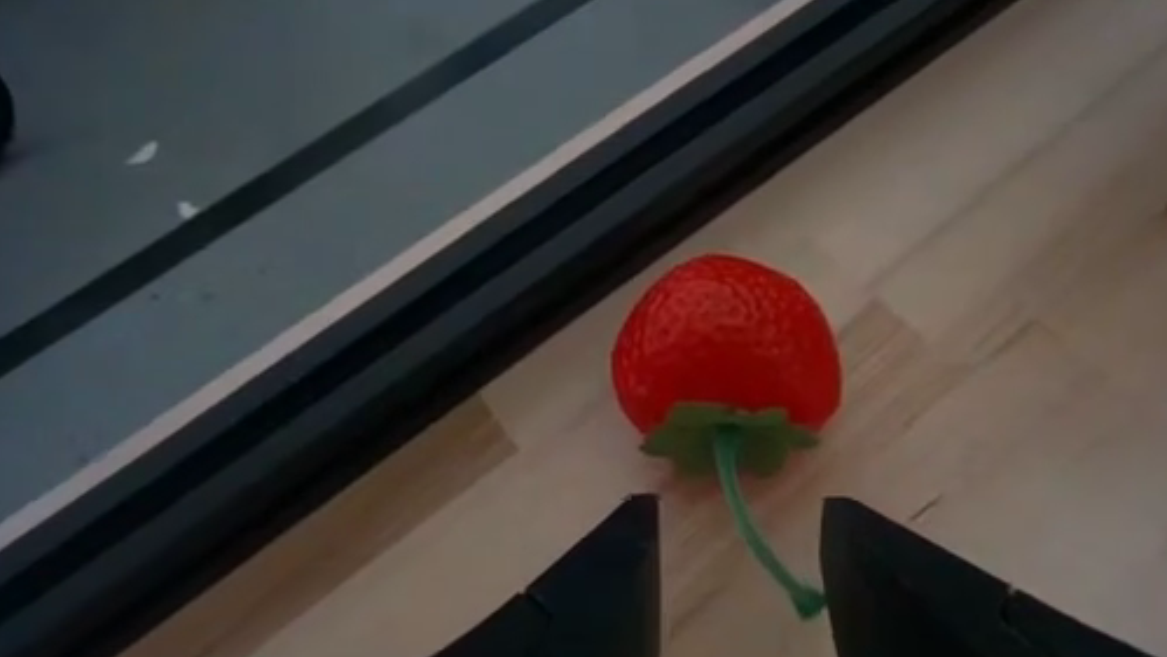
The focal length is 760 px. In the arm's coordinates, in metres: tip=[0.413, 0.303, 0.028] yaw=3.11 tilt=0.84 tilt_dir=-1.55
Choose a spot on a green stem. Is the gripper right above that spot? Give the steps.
Green stem: pixel (805, 599)
Going straight down, the gripper lands at: (742, 591)
Offset right in the image ≈ 0.011 m
Offset up in the image ≈ -0.002 m
Image right, in the arm's axes = (cos(yaw), sin(yaw)) = (cos(3.11), sin(3.11)) = (-1.000, 0.032)
Image up, in the arm's axes = (-sin(yaw), cos(yaw)) = (-0.032, -1.000)
Move = offset right * image right + offset up * image up = 0.011 * (-1.000, 0.032) + (-0.002) * (-0.032, -1.000) = (-0.011, 0.002) m
Target = tip + move = (0.413, 0.303) + (-0.011, 0.002) = (0.402, 0.305) m
Length of the move = sqrt((-0.011)^2 + 0.002^2) = 0.011 m
Lined up (within 0.02 m)? 0.011 < 0.02, so yes
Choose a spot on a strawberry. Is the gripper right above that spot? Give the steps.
Strawberry: pixel (723, 351)
Going straight down, the gripper lands at: (742, 591)
Offset right in the image ≈ -0.002 m
Offset up in the image ≈ 0.032 m
Image right, in the arm's axes = (cos(yaw), sin(yaw)) = (cos(3.11), sin(3.11)) = (-1.000, 0.032)
Image up, in the arm's axes = (-sin(yaw), cos(yaw)) = (-0.032, -1.000)
Move = offset right * image right + offset up * image up = -0.002 * (-1.000, 0.032) + 0.032 * (-0.032, -1.000) = (0.001, -0.032) m
Target = tip + move = (0.413, 0.303) + (0.001, -0.032) = (0.414, 0.271) m
Length of the move = sqrt(0.001^2 + (-0.032)^2) = 0.032 m
Lined up (within 0.02 m)? 0.032 >= 0.02, so no
